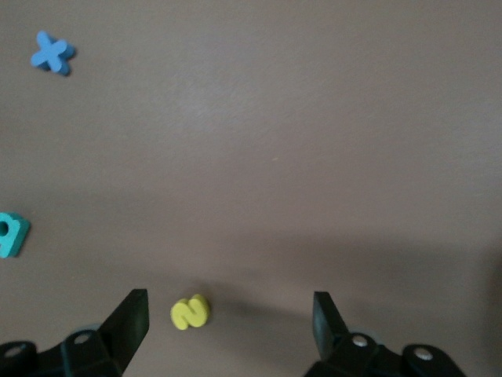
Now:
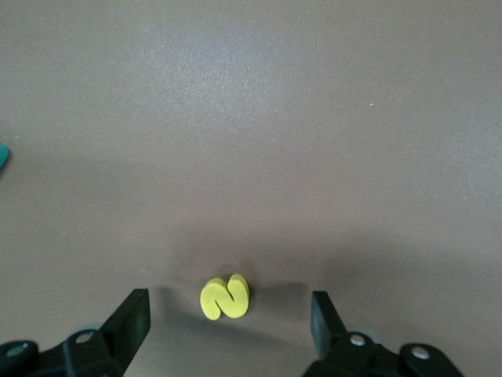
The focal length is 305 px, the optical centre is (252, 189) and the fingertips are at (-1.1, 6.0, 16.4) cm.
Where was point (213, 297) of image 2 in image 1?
[180, 313]
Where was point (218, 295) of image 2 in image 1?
[183, 311]
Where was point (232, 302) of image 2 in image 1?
[194, 316]
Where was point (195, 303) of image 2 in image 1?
[168, 318]
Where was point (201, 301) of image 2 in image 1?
[172, 317]
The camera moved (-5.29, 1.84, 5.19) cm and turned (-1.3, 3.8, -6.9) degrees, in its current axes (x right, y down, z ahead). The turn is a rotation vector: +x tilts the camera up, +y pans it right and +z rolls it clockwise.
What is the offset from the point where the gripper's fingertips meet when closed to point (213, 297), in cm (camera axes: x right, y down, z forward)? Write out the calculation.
In image 1: (180, 313)
Lens distortion: small
Corrected for the turn = (180, 313) rotated by (1.3, -3.8, 6.9) degrees = (145, 297)
Shift in x = 145 - 213 = -68 px
Pixels from centre = 145 - 252 = -107 px
Depth = (focal length · move right - pixels from centre · move ahead) / shift = (305 · (-5.29) - (-107) · 5.19) / (-68) = (-1613.45 - (-555.33)) / (-68) = -1058.12 / (-68) = 15.6 cm
Right of the camera = (x - centre x) · depth / focal length = (213 - 252) · 15.6 / 305 = -2.0 cm
Down from the camera = (y - centre y) · depth / focal length = (297 - 189) · 15.6 / 305 = 5.5 cm
Offset = (right, down, depth) - fingertips = (-2.0, 5.5, 15.6) - (-1.1, 6.0, 16.4) = (-0.9, -0.5, -0.8) cm
Is that point where the fingertips would close? yes
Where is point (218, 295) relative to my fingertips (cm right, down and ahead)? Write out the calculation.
In image 1: (183, 311)
Lens distortion: small
Corrected for the turn = (183, 311) rotated by (1.3, -3.8, 6.9) degrees = (148, 295)
Shift in x = 148 - 218 = -70 px
Pixels from centre = 148 - 252 = -104 px
Depth = (focal length · move right - pixels from centre · move ahead) / shift = (305 · (-5.29) - (-104) · 5.19) / (-70) = (-1613.45 - (-539.76)) / (-70) = -1073.69 / (-70) = 15.3 cm
Right of the camera = (x - centre x) · depth / focal length = (218 - 252) · 15.3 / 305 = -1.7 cm
Down from the camera = (y - centre y) · depth / focal length = (295 - 189) · 15.3 / 305 = 5.3 cm
Offset = (right, down, depth) - fingertips = (-1.7, 5.3, 15.3) - (-1.1, 6.0, 16.4) = (-0.6, -0.7, -1.1) cm
Is that point where the fingertips would close? yes
